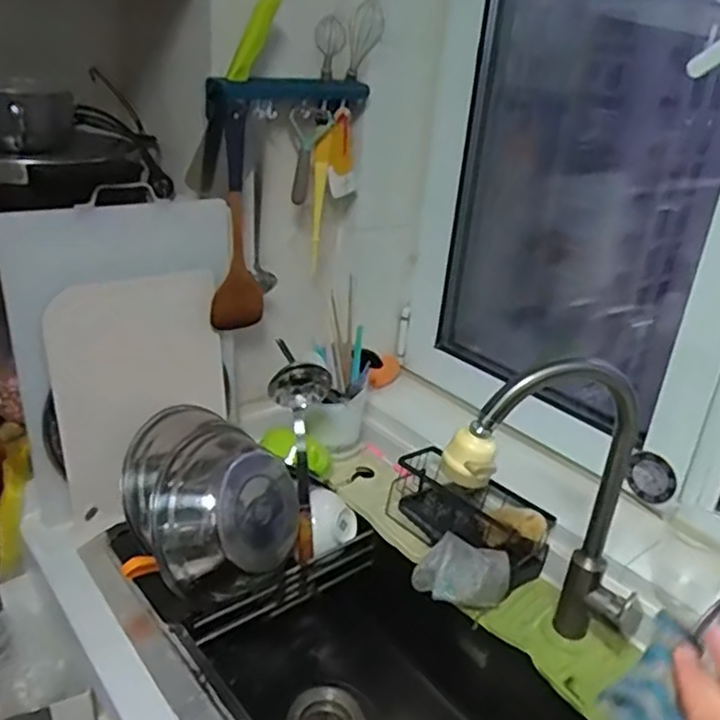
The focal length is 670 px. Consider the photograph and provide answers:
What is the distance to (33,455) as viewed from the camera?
0.950 meters

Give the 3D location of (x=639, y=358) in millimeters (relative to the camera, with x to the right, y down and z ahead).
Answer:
(696, -3, 1676)

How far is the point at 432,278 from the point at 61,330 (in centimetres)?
66.0

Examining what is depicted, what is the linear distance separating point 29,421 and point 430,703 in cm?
69.4

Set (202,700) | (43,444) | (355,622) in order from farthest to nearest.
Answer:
1. (355,622)
2. (43,444)
3. (202,700)

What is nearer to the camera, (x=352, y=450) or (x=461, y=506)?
(x=461, y=506)

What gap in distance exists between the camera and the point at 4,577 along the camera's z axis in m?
0.957

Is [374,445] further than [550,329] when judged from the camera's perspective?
No

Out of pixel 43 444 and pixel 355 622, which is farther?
pixel 355 622

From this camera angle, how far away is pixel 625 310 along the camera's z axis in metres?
1.621

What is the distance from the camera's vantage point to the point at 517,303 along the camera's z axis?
4.721 feet

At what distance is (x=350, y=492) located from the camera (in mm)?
1074

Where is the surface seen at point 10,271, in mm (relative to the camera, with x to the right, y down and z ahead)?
(-436, -111, 840)

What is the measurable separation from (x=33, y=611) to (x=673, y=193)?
5.672ft

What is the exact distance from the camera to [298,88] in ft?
3.232

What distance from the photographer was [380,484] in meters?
1.105

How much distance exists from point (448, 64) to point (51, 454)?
84.6 cm

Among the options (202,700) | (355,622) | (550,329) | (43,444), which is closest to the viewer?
(202,700)

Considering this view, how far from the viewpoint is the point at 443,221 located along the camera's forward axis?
1.199 metres

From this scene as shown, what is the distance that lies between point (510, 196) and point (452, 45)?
32.0 cm

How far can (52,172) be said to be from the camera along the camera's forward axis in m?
0.768

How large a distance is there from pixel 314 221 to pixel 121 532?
556mm

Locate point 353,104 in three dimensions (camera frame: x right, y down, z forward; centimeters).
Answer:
(-1.1, -39.8, 104.8)
